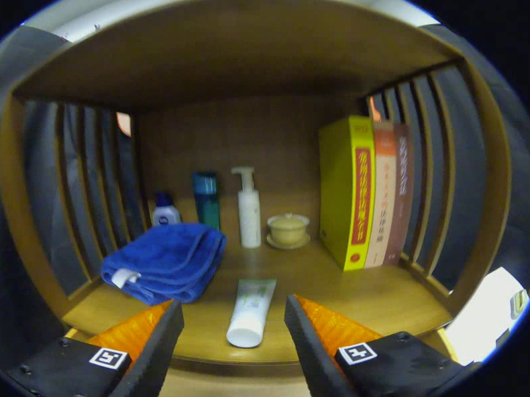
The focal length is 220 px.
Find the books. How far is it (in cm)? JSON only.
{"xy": [365, 192], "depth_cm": 28.5}
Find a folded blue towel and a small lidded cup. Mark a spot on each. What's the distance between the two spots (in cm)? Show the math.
Folded blue towel: at (168, 262), depth ≈ 28.8 cm
Small lidded cup: at (288, 229), depth ≈ 41.6 cm
Offset across the image ≈ 20.2 cm
Depth offset = 41.6 − 28.8 = 12.8 cm
Straight-line distance = √(offset across the image² + depth offset²) = √(20.2² + 12.8²) = 23.9 cm
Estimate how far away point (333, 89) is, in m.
0.341
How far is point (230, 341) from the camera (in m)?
0.196
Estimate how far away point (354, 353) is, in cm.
6.2
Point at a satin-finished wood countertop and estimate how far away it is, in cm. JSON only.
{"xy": [368, 296], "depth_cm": 25.0}
